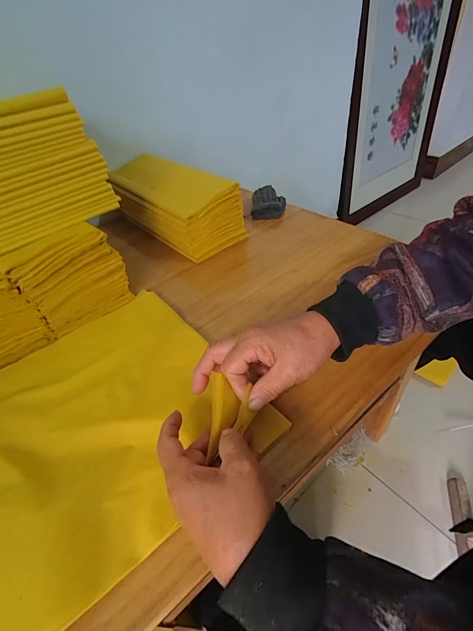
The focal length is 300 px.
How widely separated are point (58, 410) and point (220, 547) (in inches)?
9.31

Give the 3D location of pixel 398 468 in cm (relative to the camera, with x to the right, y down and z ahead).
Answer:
(36.6, 34.4, 67.6)

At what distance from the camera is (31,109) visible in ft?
1.156

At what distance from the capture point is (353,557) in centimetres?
18.4

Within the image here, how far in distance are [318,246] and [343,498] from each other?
53.6cm

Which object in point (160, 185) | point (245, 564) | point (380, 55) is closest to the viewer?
point (245, 564)

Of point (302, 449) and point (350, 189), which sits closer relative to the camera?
point (302, 449)

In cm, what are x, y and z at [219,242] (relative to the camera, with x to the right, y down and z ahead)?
(-3.0, -13.0, 54.4)

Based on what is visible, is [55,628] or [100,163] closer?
[55,628]

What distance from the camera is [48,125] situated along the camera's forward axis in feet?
1.200

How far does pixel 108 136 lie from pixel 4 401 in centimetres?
60.2

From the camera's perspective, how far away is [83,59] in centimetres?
44.2

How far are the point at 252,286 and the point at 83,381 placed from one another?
263mm

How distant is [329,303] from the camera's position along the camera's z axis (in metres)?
0.289

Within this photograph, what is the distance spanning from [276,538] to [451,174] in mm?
2306

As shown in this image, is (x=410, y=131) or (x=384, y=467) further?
(x=410, y=131)

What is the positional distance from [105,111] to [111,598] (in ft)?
2.386

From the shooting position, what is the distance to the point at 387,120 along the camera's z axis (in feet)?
4.308

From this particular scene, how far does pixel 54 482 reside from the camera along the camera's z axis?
26.7 centimetres

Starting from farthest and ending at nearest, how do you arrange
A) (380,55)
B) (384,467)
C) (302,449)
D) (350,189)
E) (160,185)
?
(350,189) → (380,55) → (384,467) → (160,185) → (302,449)

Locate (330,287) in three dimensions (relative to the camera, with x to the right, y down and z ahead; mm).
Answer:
(140, -42, 451)

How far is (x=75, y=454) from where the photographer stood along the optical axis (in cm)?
28.7

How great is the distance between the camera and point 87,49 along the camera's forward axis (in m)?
0.419
